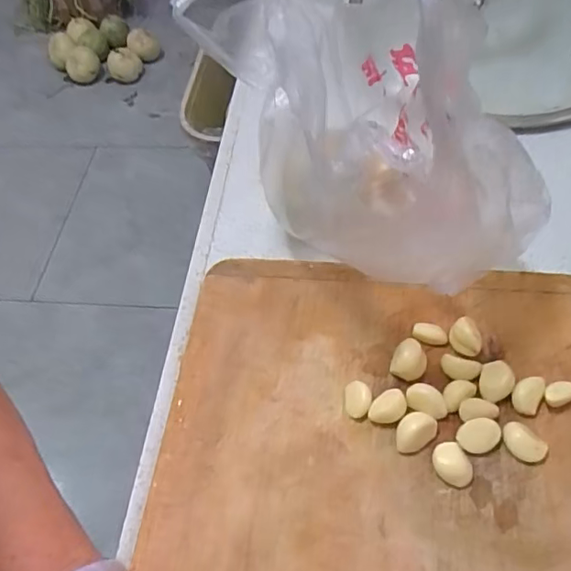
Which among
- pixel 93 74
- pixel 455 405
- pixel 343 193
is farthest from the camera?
pixel 93 74

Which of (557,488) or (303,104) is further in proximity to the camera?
(303,104)

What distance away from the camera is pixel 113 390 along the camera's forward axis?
1.295 metres

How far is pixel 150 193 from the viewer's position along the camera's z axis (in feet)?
5.210

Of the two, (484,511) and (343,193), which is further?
(343,193)

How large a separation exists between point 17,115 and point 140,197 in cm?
66.2

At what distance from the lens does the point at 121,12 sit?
2048 mm

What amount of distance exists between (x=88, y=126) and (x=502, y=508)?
177.6cm

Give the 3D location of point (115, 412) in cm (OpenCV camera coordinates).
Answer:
(-39.6, 29.8, 126.6)

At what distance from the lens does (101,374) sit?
1.327 meters

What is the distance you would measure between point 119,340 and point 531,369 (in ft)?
3.810

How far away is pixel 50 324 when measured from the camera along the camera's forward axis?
1.416 metres

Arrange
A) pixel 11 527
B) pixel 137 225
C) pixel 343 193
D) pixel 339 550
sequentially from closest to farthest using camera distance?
pixel 11 527 → pixel 339 550 → pixel 343 193 → pixel 137 225

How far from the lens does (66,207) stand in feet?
5.333

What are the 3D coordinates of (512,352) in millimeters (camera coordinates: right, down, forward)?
(162, 48, 386)

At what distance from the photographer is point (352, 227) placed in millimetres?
480

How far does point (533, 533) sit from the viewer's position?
1.068 ft

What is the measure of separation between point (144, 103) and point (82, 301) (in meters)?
0.754

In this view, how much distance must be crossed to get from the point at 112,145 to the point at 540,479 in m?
1.660

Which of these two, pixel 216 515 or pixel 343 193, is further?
pixel 343 193

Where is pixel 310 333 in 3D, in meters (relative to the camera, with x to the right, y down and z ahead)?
(0.019, 0.037, 0.417)

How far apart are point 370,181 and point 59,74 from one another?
5.921 ft

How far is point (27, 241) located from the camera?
1576 millimetres
